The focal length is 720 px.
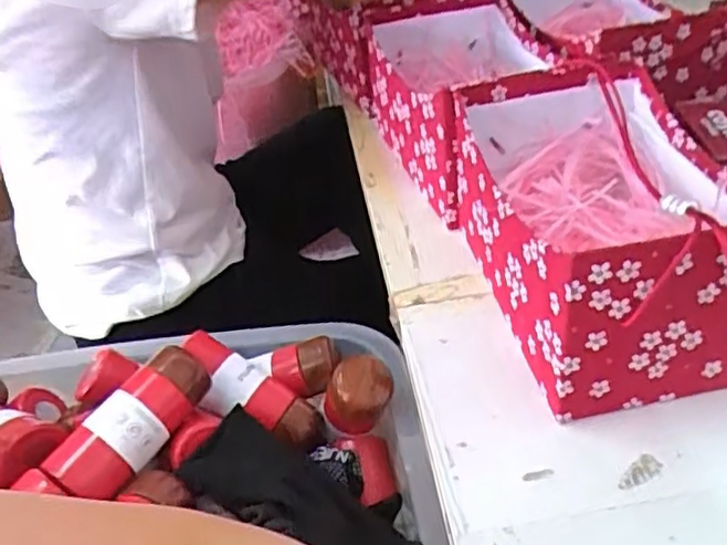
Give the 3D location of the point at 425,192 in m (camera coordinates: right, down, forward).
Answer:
(0.054, -0.069, 0.623)

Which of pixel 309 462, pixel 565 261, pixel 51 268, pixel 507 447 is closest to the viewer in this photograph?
pixel 565 261

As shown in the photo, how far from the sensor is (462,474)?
1.290ft

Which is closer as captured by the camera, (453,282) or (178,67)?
(453,282)

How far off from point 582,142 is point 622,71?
0.056 metres

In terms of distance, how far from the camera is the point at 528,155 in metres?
0.541

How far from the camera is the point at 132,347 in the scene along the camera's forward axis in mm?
656

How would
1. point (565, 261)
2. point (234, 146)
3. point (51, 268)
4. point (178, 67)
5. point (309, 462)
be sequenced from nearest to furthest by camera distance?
point (565, 261)
point (309, 462)
point (178, 67)
point (51, 268)
point (234, 146)

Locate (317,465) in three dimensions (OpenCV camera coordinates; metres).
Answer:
(-0.033, 0.140, 0.514)

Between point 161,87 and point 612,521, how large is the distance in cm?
59.3

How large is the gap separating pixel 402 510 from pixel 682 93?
43.2 centimetres

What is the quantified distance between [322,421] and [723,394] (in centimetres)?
31.1

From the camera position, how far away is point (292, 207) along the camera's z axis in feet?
3.609

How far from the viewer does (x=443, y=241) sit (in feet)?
1.869

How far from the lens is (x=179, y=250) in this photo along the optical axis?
2.592 ft

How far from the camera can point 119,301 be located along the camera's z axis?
76.1 centimetres

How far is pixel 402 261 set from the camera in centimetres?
55.7

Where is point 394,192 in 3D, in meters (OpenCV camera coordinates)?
(0.029, -0.072, 0.650)

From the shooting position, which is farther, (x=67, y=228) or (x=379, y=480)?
(x=67, y=228)

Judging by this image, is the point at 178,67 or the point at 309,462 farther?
the point at 178,67

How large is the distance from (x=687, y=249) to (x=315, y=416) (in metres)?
0.345

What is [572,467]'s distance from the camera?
0.385 m

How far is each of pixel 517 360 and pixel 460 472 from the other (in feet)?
0.298
